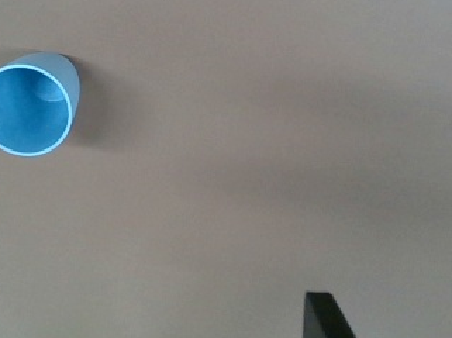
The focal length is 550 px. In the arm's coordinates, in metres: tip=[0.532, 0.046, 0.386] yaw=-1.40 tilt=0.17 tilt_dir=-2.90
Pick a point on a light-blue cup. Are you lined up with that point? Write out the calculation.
Light-blue cup: pixel (27, 102)
Spot straight below the gripper: (164, 57)
Error right in the image ≈ -0.132 m
Error up in the image ≈ -0.038 m
Image right, in the arm's axes = (cos(yaw), sin(yaw)) = (cos(-1.40), sin(-1.40)) = (0.170, -0.985)
Image up, in the arm's axes = (-sin(yaw), cos(yaw)) = (0.985, 0.170)
Move = error right × image right + error up × image up = -0.132 × (0.170, -0.985) + (-0.038) × (0.985, 0.170) = (-0.060, 0.124) m
New position = tip + move = (0.532, 0.046) + (-0.060, 0.124) = (0.472, 0.170) m
Distance to move = √((-0.060)² + 0.124²) = 0.138 m
Lined up (within 0.02 m)? 0.138 ≥ 0.02, so no
